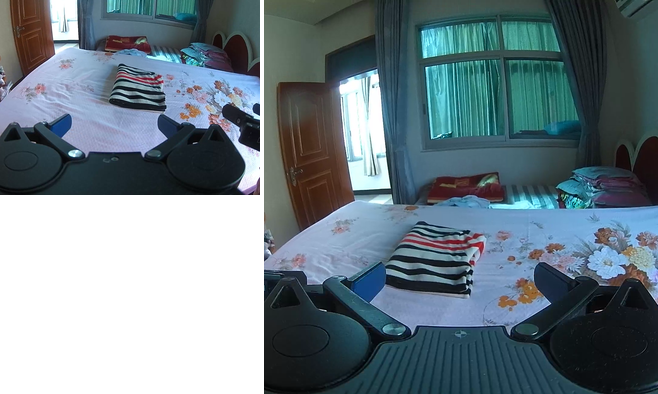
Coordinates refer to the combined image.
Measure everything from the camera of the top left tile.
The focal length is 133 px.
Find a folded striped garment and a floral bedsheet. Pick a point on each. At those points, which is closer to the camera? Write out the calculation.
Folded striped garment: at (138, 90), depth ≈ 51.2 cm
Floral bedsheet: at (83, 87), depth ≈ 58.4 cm
Comparison: 51.2 < 58.4
Closer: folded striped garment
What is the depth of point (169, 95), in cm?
56.6
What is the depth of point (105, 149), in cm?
35.0
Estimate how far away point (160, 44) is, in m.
2.090
